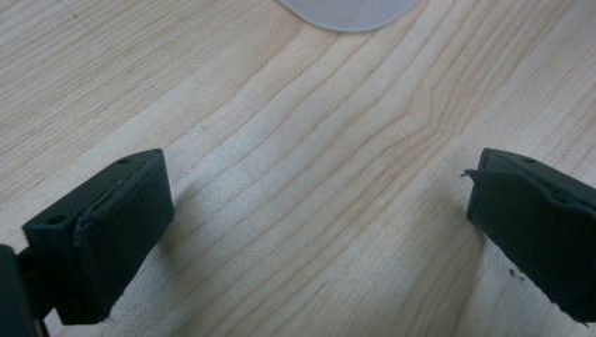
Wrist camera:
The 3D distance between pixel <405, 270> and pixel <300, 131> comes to fifty-six millimetres.
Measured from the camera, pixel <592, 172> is one hundred three millimetres away.
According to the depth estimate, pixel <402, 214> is ninety-seven millimetres from the camera.
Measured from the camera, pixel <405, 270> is ninety-one millimetres away.
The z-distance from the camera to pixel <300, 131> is one hundred eight millimetres.
